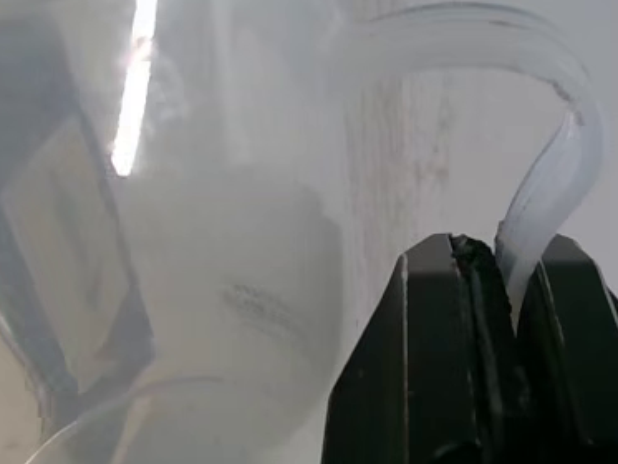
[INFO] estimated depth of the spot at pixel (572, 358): 6.0 centimeters
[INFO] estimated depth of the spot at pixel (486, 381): 6.2 centimeters
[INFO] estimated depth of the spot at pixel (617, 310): 6.5 centimeters
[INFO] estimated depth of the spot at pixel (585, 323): 6.3 centimeters
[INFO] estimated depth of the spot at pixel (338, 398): 6.3 centimeters
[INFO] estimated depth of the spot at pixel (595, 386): 5.8 centimeters
